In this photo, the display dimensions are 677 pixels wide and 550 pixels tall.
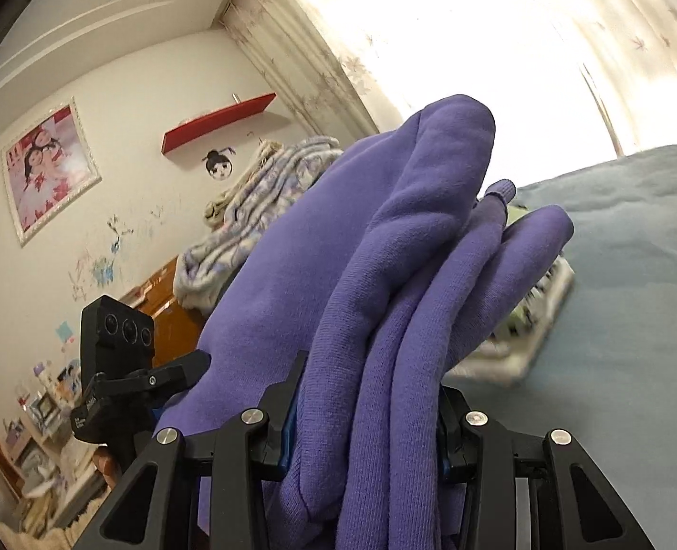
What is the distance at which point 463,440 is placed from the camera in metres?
0.064

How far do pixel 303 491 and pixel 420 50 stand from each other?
172.6 cm

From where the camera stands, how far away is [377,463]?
63mm

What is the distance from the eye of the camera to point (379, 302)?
0.289ft

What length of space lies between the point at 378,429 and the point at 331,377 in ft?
0.064

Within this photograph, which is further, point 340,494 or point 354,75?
point 354,75

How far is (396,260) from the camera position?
0.089 m

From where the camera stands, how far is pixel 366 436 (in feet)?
0.224

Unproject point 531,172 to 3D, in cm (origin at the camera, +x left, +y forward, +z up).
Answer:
(-100.1, 121.8, 55.5)

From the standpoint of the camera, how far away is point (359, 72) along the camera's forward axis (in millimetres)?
1444

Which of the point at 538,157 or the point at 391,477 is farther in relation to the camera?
the point at 538,157

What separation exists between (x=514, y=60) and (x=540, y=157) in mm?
529

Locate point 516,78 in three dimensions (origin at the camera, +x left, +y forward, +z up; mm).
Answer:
(-840, 972, 974)

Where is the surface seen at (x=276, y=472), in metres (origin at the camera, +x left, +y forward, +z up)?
(0.017, 0.062, -0.051)

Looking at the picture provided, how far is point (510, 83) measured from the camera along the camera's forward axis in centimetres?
100.9

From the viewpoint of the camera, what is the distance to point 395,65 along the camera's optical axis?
1.298 m

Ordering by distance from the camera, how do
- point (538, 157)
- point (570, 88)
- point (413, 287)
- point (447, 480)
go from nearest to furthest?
point (447, 480), point (413, 287), point (570, 88), point (538, 157)

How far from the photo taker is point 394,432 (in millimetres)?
65

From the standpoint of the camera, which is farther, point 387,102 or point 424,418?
point 387,102

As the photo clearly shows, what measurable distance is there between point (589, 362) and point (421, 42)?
159.9 cm

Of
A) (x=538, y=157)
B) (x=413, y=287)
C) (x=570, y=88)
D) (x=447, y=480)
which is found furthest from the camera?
(x=538, y=157)

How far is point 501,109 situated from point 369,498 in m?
1.625

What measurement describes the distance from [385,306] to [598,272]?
1.868ft
